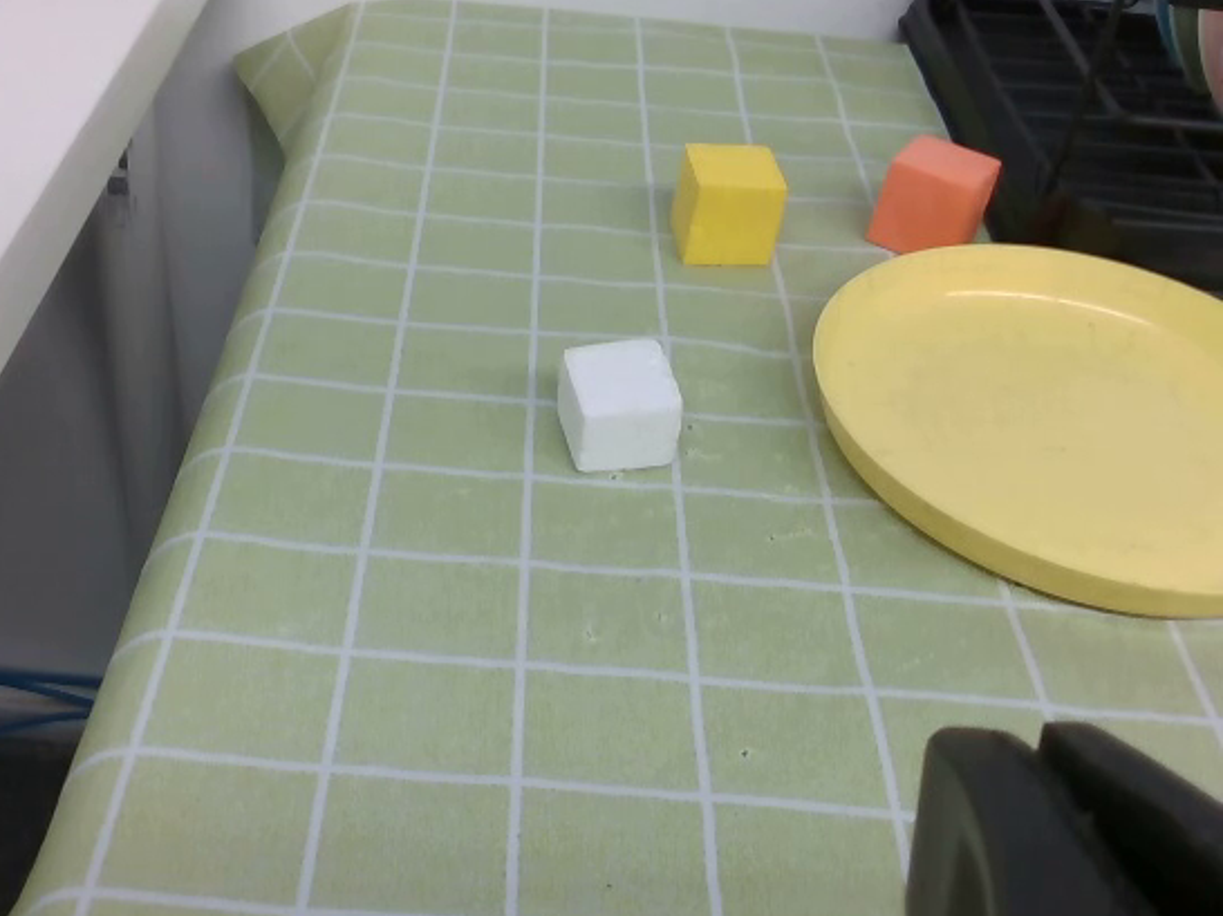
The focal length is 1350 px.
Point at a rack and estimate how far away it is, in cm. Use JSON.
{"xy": [1051, 75], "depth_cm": 71.1}
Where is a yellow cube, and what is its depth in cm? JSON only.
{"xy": [726, 213], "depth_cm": 55.2}
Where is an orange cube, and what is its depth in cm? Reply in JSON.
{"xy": [937, 191], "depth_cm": 56.3}
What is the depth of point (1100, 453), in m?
0.473
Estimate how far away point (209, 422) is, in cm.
46.8
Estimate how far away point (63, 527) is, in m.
1.125
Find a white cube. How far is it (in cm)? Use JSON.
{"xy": [619, 397], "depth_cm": 44.1}
